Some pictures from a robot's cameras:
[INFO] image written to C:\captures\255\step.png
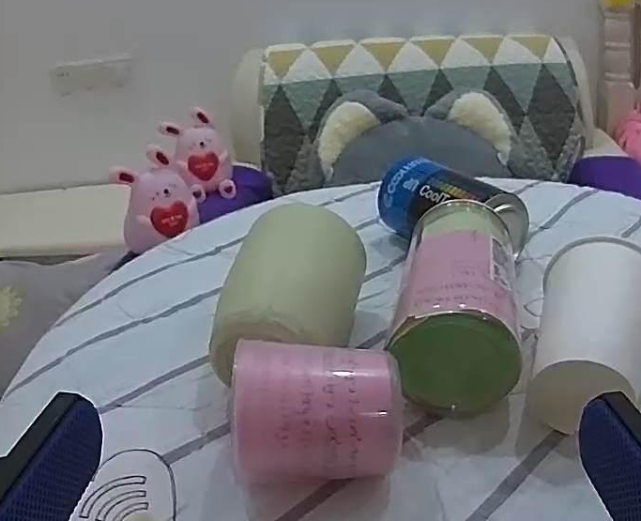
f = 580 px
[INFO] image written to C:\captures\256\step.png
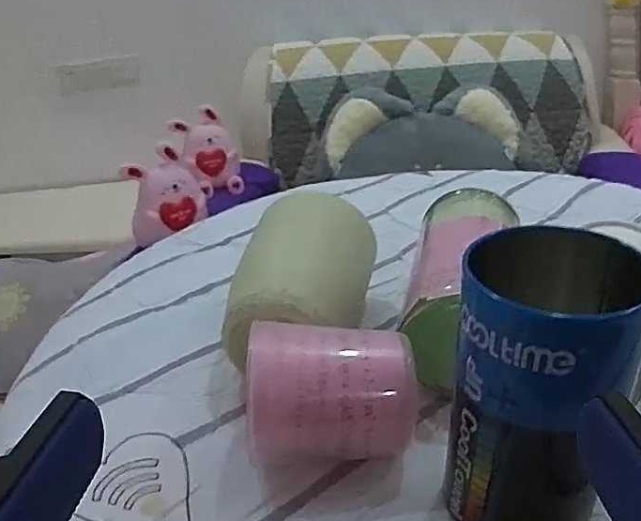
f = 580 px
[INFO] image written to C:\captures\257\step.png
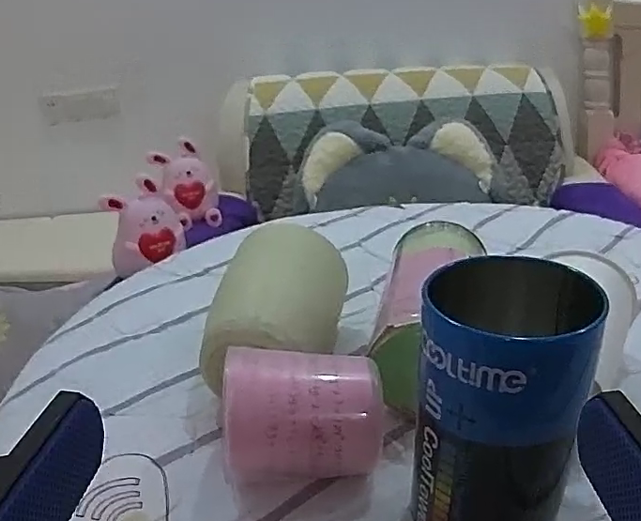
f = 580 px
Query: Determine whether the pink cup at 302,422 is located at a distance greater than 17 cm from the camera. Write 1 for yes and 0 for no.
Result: 1
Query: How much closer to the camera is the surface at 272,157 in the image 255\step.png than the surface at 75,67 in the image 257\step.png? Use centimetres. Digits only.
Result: 19
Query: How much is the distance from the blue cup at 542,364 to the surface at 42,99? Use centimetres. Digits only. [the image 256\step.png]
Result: 158
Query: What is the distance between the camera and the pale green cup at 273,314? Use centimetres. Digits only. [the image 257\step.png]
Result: 30
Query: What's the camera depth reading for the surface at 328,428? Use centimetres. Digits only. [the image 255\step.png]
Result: 22
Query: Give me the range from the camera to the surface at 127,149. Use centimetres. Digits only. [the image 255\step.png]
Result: 145
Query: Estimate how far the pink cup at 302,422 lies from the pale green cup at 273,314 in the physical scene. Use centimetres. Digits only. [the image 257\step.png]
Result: 8
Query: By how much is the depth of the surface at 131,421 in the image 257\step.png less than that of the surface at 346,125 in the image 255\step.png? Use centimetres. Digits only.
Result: 75
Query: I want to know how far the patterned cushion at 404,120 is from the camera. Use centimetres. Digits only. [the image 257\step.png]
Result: 113
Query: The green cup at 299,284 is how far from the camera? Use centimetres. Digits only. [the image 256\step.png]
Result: 28
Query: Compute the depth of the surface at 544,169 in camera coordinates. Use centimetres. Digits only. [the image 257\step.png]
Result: 110
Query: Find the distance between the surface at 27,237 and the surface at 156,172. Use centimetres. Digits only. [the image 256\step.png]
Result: 64
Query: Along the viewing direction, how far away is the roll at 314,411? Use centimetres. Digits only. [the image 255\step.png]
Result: 22
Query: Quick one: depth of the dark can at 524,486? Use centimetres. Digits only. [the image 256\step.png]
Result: 17
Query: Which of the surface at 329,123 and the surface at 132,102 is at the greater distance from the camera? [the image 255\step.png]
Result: surface at 132,102
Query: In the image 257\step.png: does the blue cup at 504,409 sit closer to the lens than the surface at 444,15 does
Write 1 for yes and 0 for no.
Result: 1
